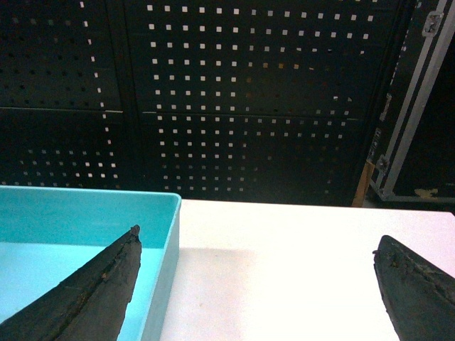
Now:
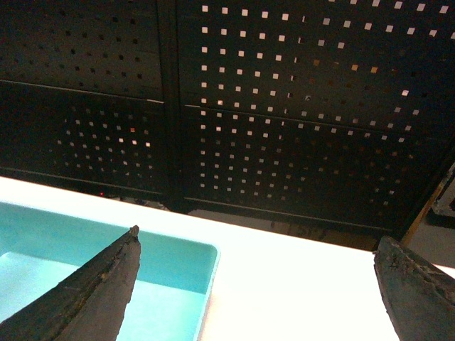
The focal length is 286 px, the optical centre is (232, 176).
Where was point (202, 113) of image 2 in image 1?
[159, 118]
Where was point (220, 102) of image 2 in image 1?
[173, 106]
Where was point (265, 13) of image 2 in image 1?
[202, 27]
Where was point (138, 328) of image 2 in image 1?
hidden
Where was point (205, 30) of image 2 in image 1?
[153, 45]
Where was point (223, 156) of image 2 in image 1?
[182, 156]
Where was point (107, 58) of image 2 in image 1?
[67, 76]
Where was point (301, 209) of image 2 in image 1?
[258, 198]
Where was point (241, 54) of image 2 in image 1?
[187, 62]
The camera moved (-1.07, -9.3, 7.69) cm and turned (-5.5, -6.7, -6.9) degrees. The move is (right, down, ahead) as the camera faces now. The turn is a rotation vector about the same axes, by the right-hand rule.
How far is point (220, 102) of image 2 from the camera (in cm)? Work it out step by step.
In image 1: (173, 106)
Lens distortion: small
Corrected for the turn = (173, 106) rotated by (5.5, 6.7, 6.9) degrees = (216, 73)
Disparity in y = 73 - 102 = -29 px
Pixels from centre = 73 - 176 = -103 px
Depth = (focal length * move down - pixels from centre * move ahead) / disparity = (286 * (-9.3) - (-103) * 7.69) / (-29) = (-2659.8 - (-792.07)) / (-29) = -1867.73 / (-29) = 64.4 cm
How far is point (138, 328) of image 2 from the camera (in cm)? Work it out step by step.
In image 1: hidden, so can't triangulate
Estimated depth: about 32.8 cm
